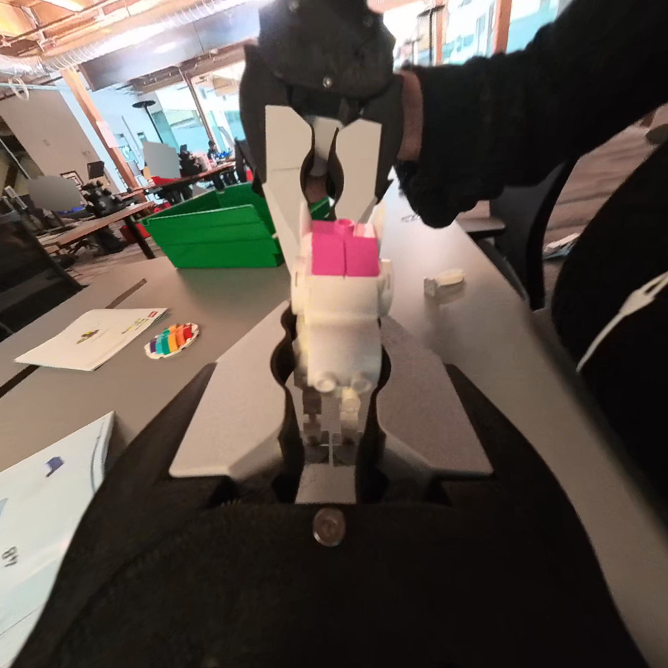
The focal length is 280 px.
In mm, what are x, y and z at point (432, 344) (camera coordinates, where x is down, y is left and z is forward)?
(9, -87, 249)

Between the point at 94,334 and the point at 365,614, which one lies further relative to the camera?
the point at 94,334

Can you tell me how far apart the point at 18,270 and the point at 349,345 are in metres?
2.290

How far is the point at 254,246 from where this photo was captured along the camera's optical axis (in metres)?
0.451

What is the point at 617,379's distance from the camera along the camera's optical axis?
0.147 metres

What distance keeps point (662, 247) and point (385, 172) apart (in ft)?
0.475

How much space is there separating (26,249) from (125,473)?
2.294 meters

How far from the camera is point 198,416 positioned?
75 mm

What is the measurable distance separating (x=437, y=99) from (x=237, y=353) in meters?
0.282

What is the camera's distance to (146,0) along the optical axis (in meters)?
4.143

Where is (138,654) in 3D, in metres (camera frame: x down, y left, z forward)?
(0.042, 0.026, 0.037)

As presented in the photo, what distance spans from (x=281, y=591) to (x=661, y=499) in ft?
0.621

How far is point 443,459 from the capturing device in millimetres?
65

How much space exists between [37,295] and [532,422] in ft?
7.729

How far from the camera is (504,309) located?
26.4cm

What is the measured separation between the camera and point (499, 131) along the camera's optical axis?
0.827 ft

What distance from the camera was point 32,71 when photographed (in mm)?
4624

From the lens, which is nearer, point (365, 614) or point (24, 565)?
point (365, 614)

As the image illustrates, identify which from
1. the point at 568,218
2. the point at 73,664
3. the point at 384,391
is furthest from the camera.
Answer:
the point at 568,218

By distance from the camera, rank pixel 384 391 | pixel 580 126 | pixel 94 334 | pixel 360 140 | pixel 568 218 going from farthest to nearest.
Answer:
pixel 568 218 > pixel 94 334 > pixel 580 126 > pixel 360 140 > pixel 384 391

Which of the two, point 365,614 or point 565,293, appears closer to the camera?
point 365,614

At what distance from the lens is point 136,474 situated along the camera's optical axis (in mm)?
62

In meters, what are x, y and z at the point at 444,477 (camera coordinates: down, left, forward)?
(0.032, -0.024, 0.063)
